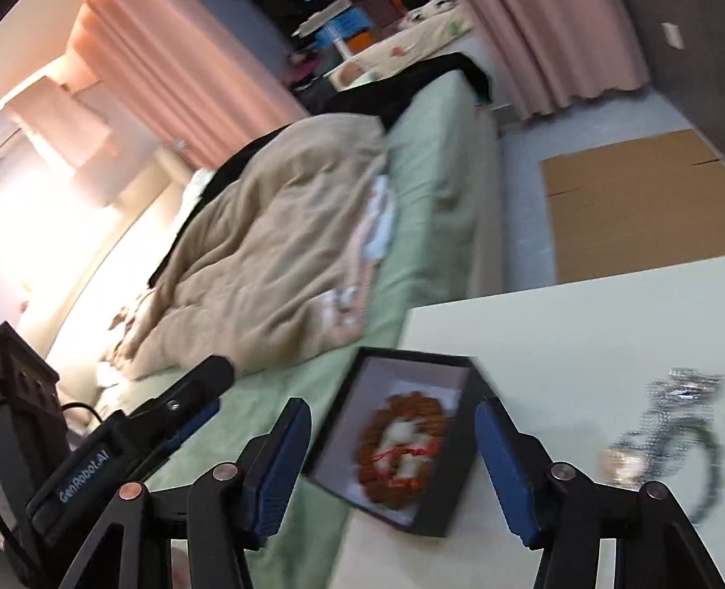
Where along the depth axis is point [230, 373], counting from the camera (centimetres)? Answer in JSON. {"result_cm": 15.9}
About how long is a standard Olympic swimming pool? An Olympic swimming pool is 50 metres long.
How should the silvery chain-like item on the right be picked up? Pinch it gently and lift it slowly so that it doesn't tangle or snag on the things beside it.
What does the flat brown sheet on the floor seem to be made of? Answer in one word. Cardboard
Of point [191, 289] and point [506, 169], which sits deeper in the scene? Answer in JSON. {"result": "point [506, 169]"}
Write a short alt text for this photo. A black robotic gripper hovers near a tabletop with small items on it, with a bed and pink curtains in the background.
